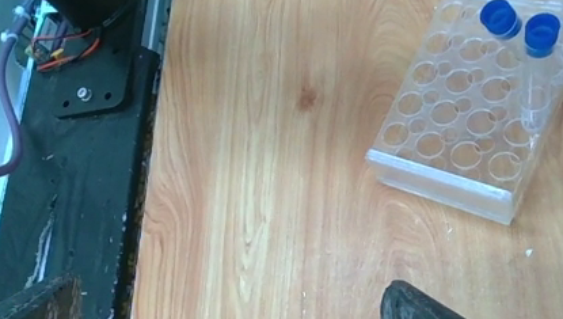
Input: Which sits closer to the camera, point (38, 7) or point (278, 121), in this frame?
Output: point (278, 121)
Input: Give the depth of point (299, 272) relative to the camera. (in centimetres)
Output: 33.5
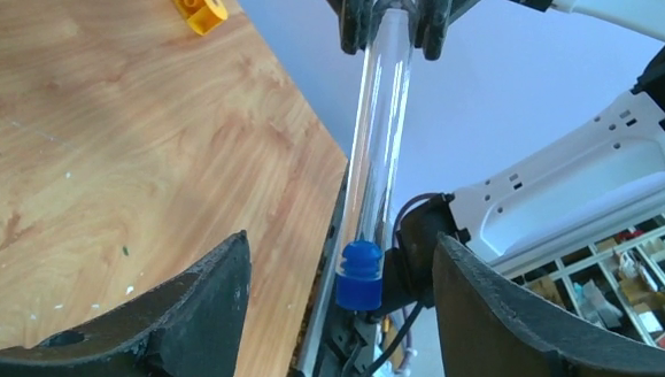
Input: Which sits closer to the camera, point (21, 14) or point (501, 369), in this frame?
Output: point (501, 369)
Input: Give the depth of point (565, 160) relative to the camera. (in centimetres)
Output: 43.0
